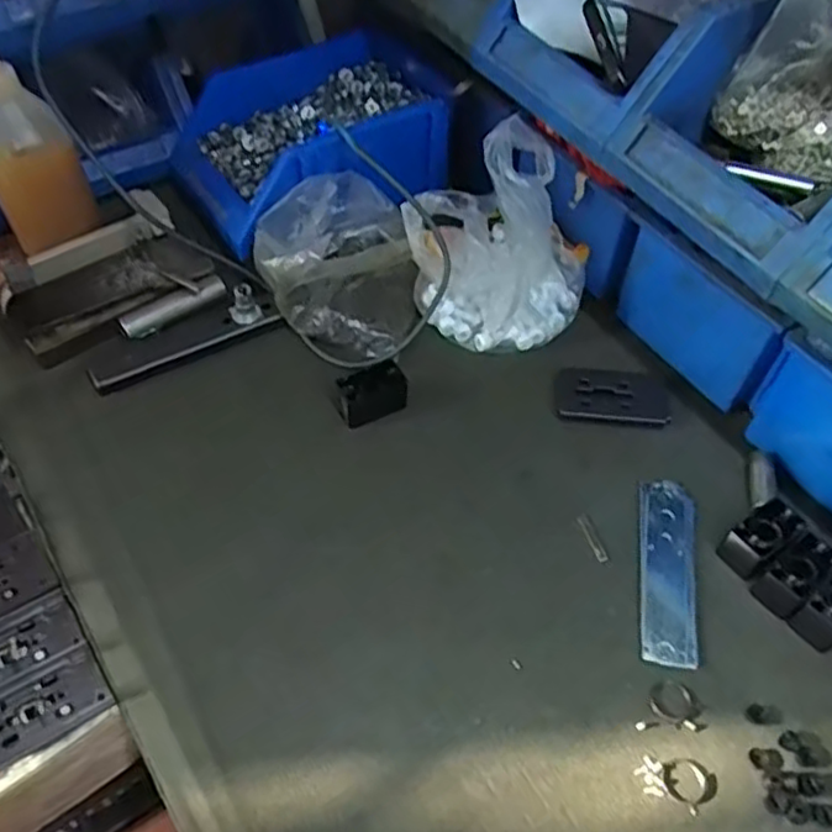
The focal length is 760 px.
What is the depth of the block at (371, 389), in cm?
59.4
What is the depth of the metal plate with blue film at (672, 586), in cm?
52.4
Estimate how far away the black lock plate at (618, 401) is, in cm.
61.3
